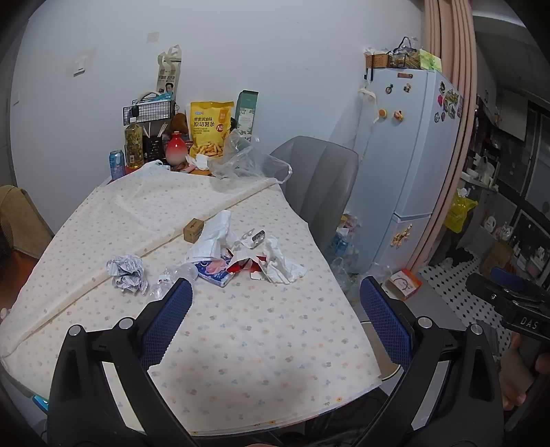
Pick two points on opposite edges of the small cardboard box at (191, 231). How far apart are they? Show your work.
Physical size ≈ 5.3 cm
Endpoints: (188, 242), (196, 218)
Apparent size = sqrt((196 - 188)^2 + (242 - 218)^2) = 25 px
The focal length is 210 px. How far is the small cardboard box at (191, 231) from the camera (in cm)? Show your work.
Distance = focal length * physical size / apparent size = 210 * 5.3 / 25 = 44.5 cm
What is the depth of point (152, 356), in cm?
6.2
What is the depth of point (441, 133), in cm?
82.6
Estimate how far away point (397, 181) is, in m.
1.027
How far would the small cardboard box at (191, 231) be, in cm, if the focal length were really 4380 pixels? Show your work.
Distance = focal length * physical size / apparent size = 4380 * 5.3 / 25 = 928.6 cm
